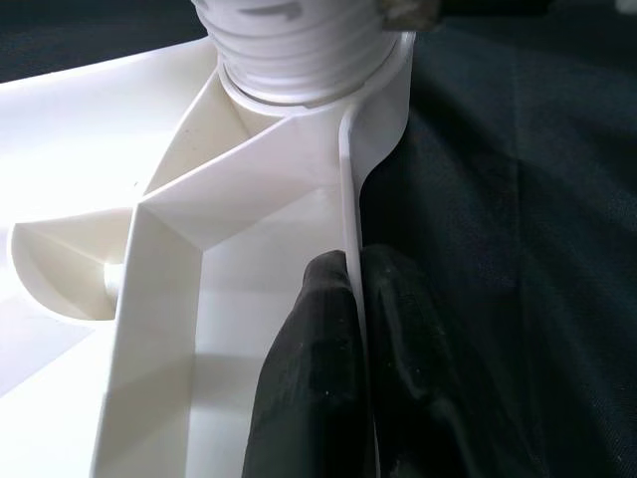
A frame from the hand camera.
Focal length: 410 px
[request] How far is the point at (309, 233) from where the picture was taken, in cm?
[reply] The depth is 14.0 centimetres.
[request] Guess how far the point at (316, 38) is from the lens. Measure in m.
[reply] 0.097 metres, roughly.
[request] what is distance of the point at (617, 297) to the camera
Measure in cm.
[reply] Maybe 11.1 centimetres.
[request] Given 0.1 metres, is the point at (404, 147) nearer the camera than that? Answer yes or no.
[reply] No.
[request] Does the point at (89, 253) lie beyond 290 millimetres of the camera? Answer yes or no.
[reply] No.
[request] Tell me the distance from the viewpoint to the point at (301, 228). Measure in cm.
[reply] Maybe 14.2 centimetres.
